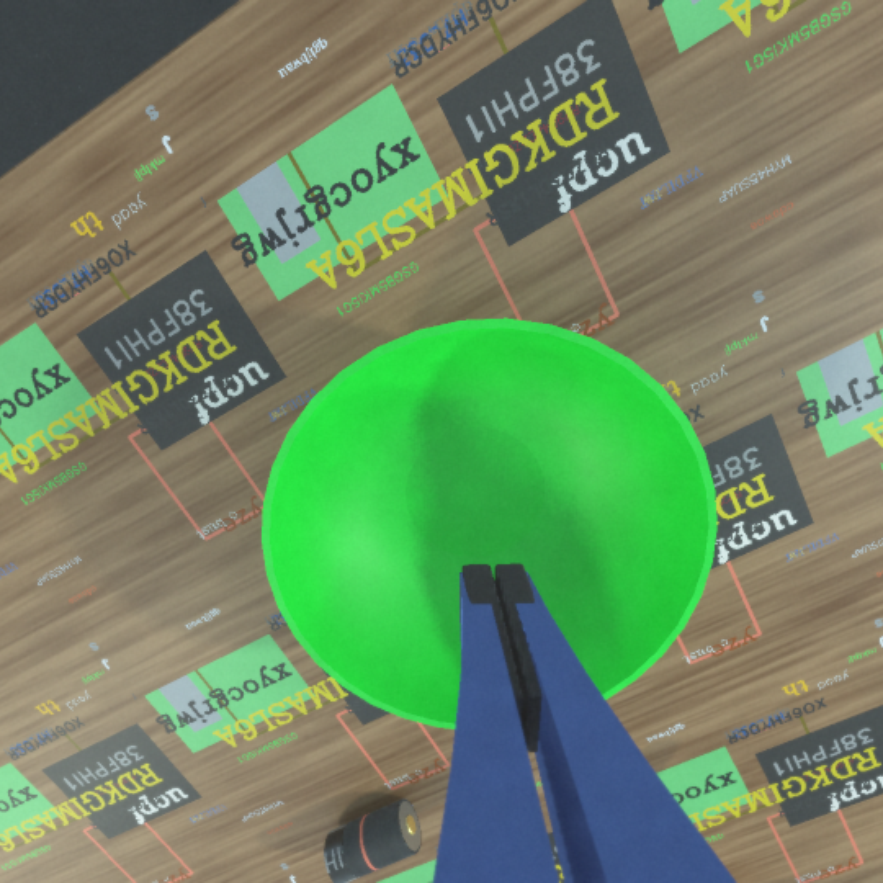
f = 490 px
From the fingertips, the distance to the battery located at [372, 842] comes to 25.1 cm.
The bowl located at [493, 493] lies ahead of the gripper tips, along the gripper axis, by 11.8 cm.
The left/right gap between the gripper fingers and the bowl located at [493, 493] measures 1.9 cm right.
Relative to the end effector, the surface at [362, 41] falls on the left.
